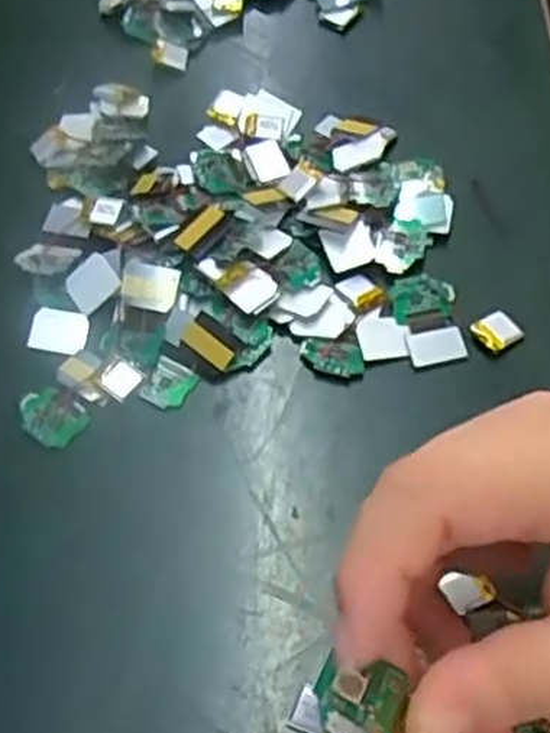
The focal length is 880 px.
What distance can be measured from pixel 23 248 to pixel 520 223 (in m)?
0.207

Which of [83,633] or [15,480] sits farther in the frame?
[15,480]

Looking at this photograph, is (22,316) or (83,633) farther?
(22,316)

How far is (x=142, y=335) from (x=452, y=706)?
198mm

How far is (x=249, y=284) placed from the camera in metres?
0.348

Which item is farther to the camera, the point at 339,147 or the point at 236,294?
the point at 339,147

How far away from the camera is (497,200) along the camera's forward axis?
0.385 metres

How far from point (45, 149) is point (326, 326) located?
15.1 cm

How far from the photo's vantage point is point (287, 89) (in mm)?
413

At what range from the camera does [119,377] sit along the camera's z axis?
0.336 meters

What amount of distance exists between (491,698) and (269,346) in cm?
18.1

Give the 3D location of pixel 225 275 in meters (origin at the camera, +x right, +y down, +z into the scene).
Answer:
(-0.020, -0.035, 0.347)

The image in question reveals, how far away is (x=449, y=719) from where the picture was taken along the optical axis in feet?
0.620

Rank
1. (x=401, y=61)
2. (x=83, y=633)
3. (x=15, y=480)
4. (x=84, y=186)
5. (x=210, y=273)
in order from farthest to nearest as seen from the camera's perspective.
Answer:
(x=401, y=61) > (x=84, y=186) > (x=210, y=273) > (x=15, y=480) > (x=83, y=633)

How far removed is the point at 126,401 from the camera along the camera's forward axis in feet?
1.087

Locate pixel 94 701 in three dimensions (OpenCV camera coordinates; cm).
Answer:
(-5.7, 10.7, 27.2)

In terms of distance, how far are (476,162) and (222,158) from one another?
0.110 metres

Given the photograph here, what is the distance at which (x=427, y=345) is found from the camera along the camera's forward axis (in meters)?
0.345

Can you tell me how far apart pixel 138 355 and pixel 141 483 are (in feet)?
0.174

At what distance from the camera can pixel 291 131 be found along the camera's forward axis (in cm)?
40.0

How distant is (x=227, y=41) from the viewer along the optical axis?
0.434m

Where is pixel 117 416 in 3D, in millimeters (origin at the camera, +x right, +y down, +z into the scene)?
(-59, 19, 330)

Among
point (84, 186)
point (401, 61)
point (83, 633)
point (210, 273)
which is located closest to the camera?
point (83, 633)
